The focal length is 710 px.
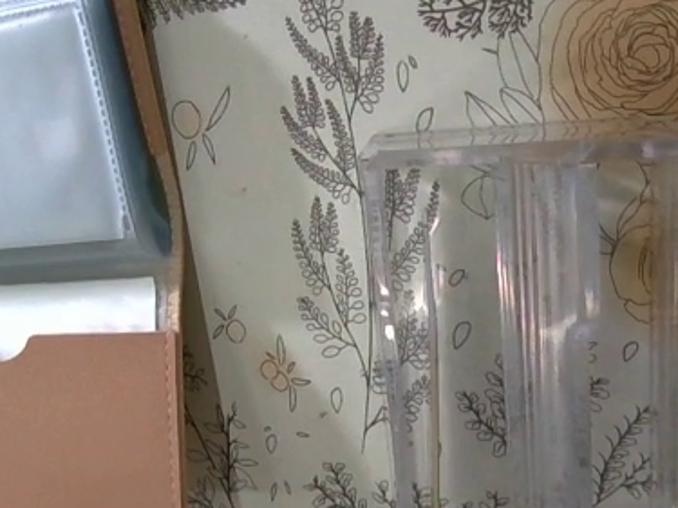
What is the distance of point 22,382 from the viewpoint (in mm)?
189

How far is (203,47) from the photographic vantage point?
0.17m

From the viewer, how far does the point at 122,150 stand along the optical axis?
167mm

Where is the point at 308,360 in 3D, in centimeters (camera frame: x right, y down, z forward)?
(-0.7, 2.6, 17.5)

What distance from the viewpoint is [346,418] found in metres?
0.17

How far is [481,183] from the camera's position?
0.486ft

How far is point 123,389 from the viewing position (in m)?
0.18

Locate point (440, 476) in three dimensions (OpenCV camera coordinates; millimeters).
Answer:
(24, 53, 165)

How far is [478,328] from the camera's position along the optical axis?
0.508ft

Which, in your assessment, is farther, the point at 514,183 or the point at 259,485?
the point at 259,485

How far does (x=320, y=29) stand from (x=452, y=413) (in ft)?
0.30

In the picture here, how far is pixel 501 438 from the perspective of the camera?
0.16 m

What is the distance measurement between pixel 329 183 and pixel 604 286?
2.56 inches

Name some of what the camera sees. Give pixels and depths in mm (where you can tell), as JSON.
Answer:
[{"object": "holder", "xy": [17, 226], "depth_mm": 181}, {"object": "clear plastic tray", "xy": [622, 355]}]

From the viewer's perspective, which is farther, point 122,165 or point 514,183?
point 122,165

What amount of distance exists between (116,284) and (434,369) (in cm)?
8.0

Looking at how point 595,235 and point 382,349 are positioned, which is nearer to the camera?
point 595,235

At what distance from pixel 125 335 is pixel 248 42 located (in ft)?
0.25
